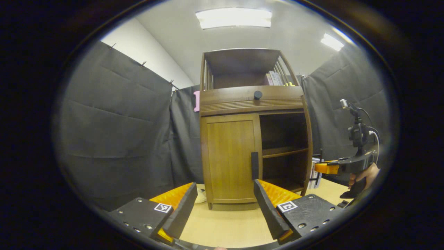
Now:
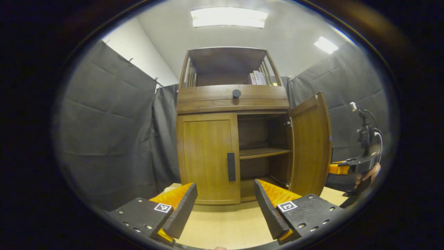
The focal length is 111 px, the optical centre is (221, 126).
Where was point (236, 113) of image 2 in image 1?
[258, 113]
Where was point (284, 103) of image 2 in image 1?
[302, 102]
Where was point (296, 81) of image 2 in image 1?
[309, 79]
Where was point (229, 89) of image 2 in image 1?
[250, 91]
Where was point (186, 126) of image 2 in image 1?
[210, 128]
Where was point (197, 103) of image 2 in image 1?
[219, 105]
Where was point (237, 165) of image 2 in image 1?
[260, 164]
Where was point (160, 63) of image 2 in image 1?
[173, 66]
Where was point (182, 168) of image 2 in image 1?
[207, 168]
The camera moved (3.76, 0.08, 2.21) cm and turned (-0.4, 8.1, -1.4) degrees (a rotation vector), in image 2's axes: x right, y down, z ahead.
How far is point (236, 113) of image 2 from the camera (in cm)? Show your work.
Match in image 1: (258, 113)
Lens distortion: small
Without the rotation = (258, 113) rotated by (0.4, -8.1, 1.4) degrees = (242, 113)
Shift in x = 242 − 236 = 6 px, too small to triangulate
Estimated depth ≈ 53.6 cm
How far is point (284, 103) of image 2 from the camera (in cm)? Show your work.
Match in image 1: (302, 102)
Lens distortion: too large to triangulate
Estimated depth ≈ 54.0 cm
